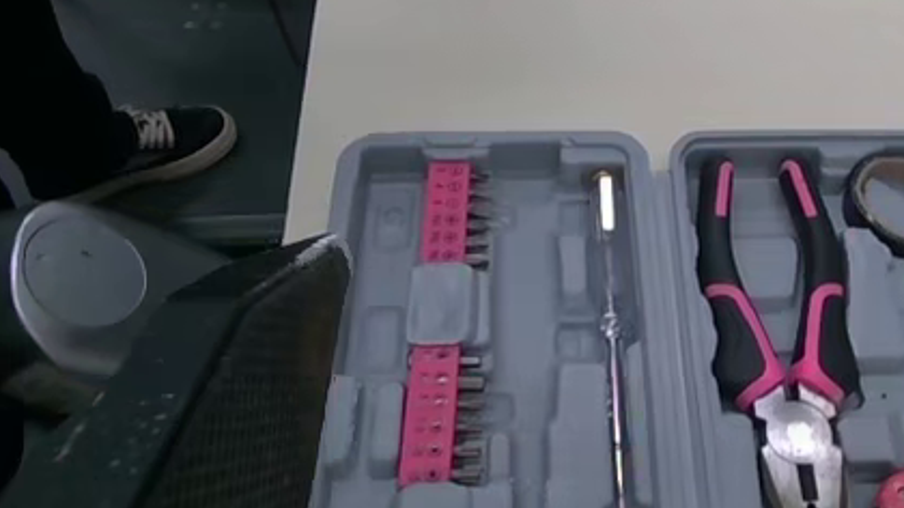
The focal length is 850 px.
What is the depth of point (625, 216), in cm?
31.7
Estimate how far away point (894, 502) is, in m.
0.253
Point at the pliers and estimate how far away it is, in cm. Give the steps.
Location: (797, 399)
Edge pixels: (715, 375), (852, 356)
Size in pixels = sqrt((852 - 715)^2 + (375 - 356)^2) = 138 px
Actual size: about 4.7 cm
Distance = focal length * actual size / size in pixels = 850 * 4.7 / 138 = 28.9 cm
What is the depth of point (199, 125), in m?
1.236
